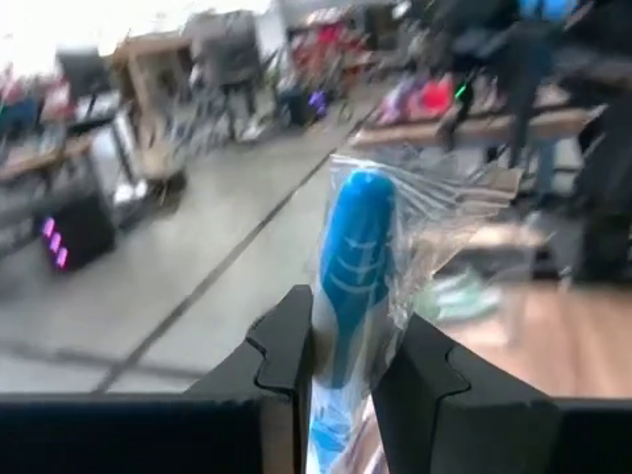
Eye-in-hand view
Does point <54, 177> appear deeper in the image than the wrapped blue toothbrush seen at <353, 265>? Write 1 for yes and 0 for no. 1
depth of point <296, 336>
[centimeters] Its depth is about 7.8 cm.
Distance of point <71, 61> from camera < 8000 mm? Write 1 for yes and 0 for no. 1
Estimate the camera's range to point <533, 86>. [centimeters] 25.5 cm, roughly.
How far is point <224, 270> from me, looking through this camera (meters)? 2.864 m or so.
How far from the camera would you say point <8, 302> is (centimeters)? The depth is 294.0 cm.
